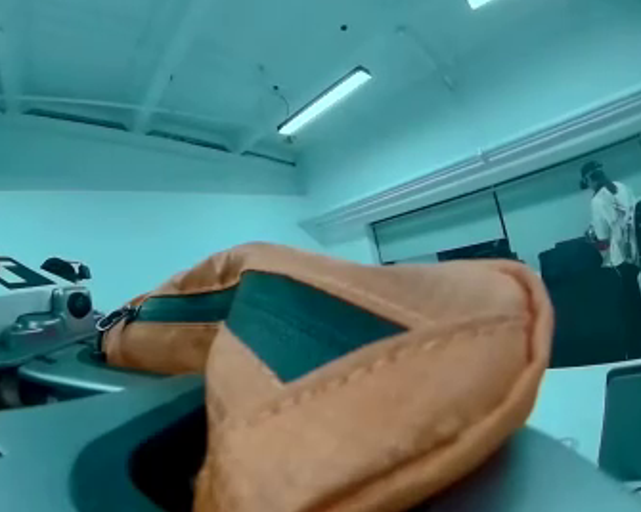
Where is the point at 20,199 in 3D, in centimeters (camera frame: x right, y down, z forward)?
(-281.0, -46.1, 179.8)

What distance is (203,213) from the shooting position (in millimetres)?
3257

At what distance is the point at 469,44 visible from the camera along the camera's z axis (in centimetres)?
268.1

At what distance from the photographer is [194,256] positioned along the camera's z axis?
3.029 meters

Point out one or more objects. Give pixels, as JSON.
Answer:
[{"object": "backpack", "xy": [387, 373]}]

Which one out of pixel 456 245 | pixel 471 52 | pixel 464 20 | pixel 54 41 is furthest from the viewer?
pixel 456 245

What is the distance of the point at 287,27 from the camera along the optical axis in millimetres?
2171

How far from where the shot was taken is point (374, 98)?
11.554ft

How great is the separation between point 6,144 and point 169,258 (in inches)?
86.07

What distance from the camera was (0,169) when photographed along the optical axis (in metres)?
1.668

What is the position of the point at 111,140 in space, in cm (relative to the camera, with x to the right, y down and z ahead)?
(-236.7, -131.1, 259.5)

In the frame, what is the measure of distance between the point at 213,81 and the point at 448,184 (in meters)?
2.993

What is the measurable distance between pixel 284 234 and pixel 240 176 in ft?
3.387

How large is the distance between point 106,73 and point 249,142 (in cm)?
203.1

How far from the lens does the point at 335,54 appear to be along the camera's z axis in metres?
2.683

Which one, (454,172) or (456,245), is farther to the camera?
(456,245)

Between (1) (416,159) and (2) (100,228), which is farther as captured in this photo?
(1) (416,159)

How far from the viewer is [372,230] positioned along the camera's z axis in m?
4.461
